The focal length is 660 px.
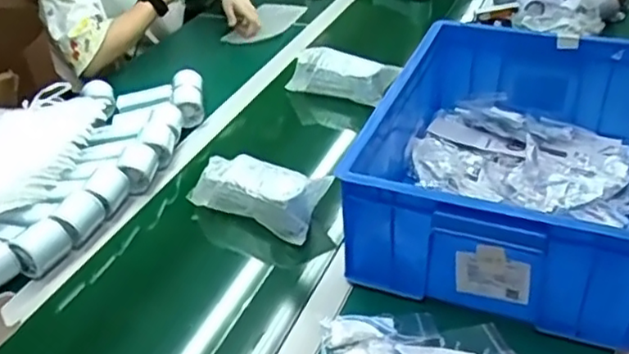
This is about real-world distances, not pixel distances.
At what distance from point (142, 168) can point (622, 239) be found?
64.8 centimetres

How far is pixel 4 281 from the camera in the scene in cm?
80.2

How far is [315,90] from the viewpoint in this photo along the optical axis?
1.20 metres

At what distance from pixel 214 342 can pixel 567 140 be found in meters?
0.60

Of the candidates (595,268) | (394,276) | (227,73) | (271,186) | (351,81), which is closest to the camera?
(595,268)

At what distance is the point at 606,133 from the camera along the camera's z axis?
3.305ft

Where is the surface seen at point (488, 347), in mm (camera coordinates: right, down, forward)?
(187, 183, 706)

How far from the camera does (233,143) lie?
59.87 inches

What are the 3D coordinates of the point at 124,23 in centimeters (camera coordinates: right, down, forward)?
(-35.2, -28.4, 121.1)

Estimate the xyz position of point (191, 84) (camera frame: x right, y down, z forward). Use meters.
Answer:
(-0.216, -0.162, 1.150)

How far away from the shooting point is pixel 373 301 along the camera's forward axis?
77.1 centimetres

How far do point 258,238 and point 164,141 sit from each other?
0.22 meters

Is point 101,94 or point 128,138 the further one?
point 101,94

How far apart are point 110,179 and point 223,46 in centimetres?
65.1

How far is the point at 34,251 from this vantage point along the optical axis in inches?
32.18

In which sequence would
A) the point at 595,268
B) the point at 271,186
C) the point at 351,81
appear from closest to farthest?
the point at 595,268 → the point at 271,186 → the point at 351,81

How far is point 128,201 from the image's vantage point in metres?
0.96

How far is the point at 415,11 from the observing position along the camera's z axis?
5.182 ft

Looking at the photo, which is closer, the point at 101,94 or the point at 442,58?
the point at 442,58

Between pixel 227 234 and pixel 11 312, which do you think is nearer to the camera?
pixel 11 312

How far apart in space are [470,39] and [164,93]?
54.4 centimetres

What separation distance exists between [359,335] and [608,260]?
268 mm

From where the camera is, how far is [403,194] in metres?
0.69
